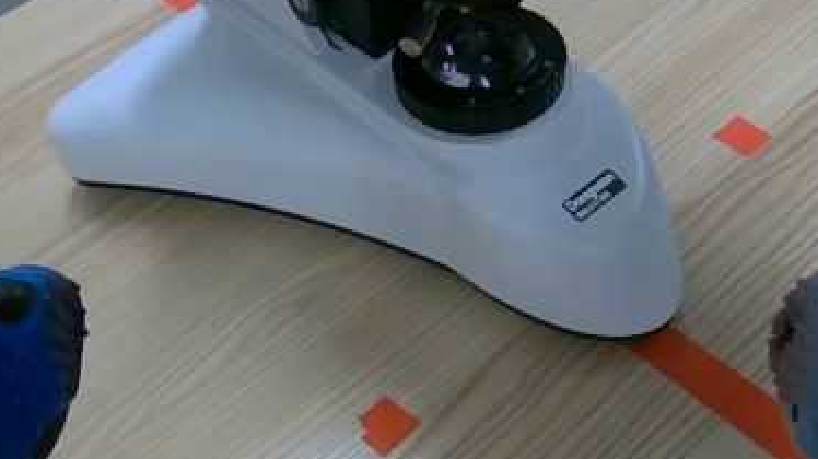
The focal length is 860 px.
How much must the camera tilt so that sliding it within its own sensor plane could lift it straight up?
48 deg

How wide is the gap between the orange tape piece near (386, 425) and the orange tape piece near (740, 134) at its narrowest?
19.5 cm

